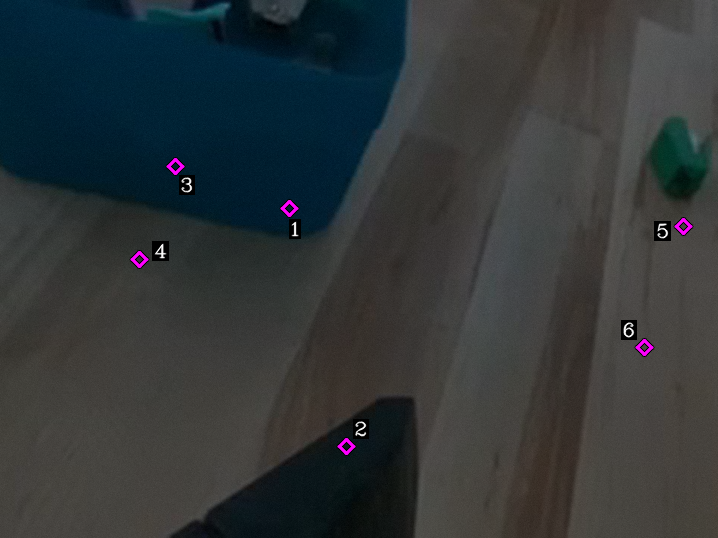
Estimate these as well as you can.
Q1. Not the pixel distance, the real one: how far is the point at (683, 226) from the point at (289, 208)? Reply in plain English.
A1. 16.9 cm or so.

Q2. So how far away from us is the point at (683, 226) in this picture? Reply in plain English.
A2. Around 38.6 cm.

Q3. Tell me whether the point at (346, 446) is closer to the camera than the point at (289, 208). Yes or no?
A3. yes

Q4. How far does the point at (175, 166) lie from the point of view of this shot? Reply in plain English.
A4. About 30.9 cm from the camera.

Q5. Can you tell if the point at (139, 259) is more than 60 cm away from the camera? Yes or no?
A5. no

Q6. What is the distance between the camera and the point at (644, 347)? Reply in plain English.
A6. Maybe 32.6 cm.

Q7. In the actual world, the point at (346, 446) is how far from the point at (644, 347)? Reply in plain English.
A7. Estimated: 25.4 cm.

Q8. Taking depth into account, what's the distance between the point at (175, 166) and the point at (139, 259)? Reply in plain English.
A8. I get 3.0 cm.

